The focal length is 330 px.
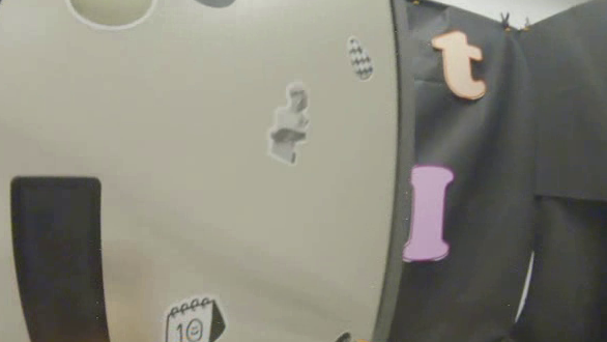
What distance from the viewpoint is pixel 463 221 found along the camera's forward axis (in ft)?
2.944

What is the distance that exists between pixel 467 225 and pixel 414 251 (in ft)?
0.630

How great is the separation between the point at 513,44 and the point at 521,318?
108.5 centimetres

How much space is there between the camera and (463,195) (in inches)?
35.41

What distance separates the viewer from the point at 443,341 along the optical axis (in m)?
0.876

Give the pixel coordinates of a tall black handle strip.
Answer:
[61, 282]

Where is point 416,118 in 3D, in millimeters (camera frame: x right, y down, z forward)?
(323, -177, 904)

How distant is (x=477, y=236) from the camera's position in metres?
0.896

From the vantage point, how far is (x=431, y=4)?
3.056 feet

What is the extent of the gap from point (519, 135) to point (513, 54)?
34.0 centimetres

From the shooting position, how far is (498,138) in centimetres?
90.8

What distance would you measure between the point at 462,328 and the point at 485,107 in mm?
799

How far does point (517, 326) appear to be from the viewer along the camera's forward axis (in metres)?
0.857

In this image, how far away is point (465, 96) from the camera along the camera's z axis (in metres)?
0.912

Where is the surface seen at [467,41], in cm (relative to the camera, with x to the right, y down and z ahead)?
(54.9, -50.6, 92.2)
